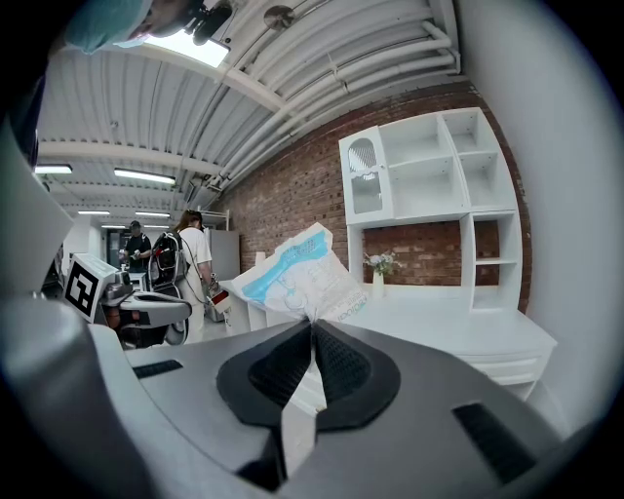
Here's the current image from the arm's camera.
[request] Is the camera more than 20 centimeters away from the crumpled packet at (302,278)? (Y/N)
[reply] N
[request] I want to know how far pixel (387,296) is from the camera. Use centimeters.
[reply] The depth is 94.9 centimeters.
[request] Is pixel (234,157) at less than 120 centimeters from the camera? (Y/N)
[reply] N
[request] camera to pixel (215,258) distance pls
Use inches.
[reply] Maybe 81.2 inches.
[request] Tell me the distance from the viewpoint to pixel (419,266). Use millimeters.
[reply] 932 millimeters or so.
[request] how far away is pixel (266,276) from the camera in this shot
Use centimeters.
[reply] Roughly 11.0 centimeters from the viewpoint.
